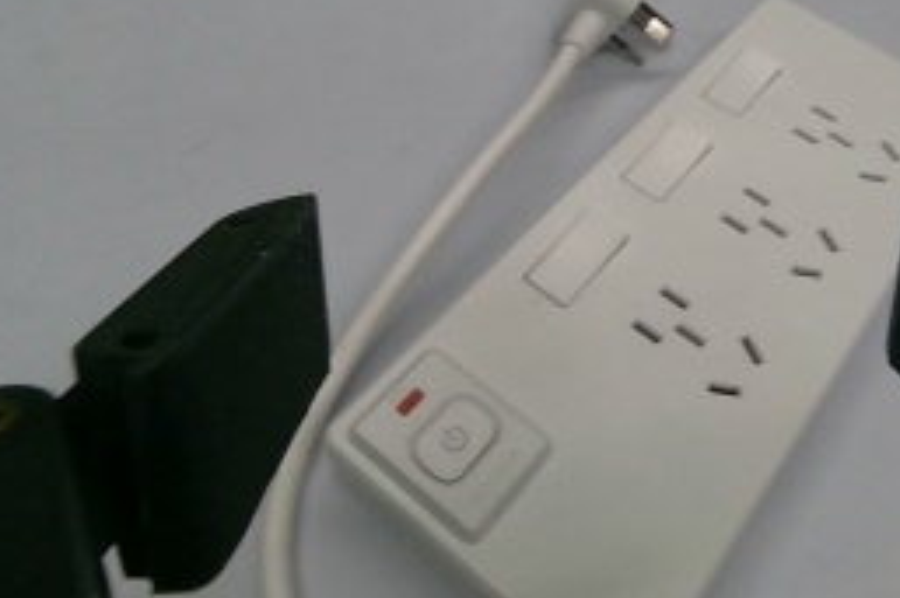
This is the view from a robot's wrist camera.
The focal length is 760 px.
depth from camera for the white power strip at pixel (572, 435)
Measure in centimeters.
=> 17.2 cm
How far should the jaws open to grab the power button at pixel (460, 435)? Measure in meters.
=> 0.013 m
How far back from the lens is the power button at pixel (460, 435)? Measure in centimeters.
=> 16.8 cm
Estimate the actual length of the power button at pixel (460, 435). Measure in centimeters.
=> 1.9 cm
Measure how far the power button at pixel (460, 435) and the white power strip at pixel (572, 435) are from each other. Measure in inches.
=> 1.0 in
